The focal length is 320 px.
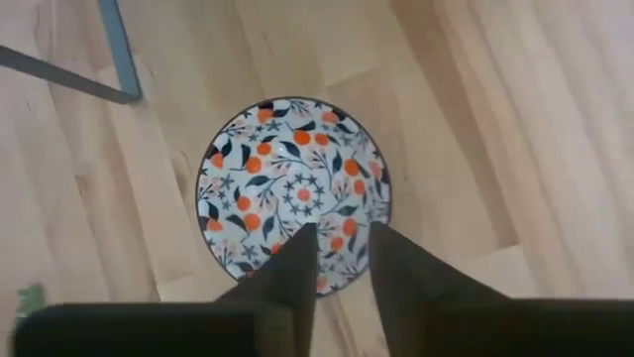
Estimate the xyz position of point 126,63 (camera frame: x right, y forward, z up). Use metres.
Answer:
(-0.158, 0.266, 0.098)

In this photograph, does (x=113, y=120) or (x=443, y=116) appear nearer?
(x=443, y=116)

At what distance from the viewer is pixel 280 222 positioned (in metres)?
0.23

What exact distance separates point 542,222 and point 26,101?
433 millimetres

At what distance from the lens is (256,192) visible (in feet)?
0.76

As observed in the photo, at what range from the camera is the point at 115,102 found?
252 millimetres

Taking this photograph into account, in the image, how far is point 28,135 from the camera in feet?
0.94

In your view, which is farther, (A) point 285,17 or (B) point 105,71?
(B) point 105,71

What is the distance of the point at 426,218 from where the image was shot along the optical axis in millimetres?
231

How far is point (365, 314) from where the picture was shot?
0.777 ft

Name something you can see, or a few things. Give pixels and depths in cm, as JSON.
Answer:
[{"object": "floral mini bowl", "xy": [298, 188], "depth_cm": 23.5}]

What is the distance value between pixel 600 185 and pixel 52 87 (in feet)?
1.44

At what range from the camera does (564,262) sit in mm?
215

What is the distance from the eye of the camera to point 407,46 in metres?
0.23

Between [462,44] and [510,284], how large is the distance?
17.1cm

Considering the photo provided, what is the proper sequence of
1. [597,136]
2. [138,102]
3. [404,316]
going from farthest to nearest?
[138,102], [597,136], [404,316]

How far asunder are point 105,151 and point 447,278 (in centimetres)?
29.5

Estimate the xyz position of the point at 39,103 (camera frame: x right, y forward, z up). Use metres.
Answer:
(-0.247, 0.284, 0.069)
